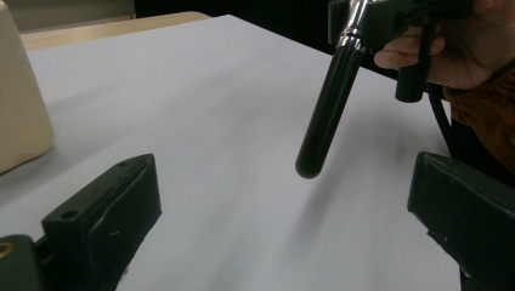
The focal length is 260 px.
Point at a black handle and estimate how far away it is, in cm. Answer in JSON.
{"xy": [347, 57], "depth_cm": 14.6}
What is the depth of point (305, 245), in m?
0.197
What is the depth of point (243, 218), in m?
0.203
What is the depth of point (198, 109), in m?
0.299
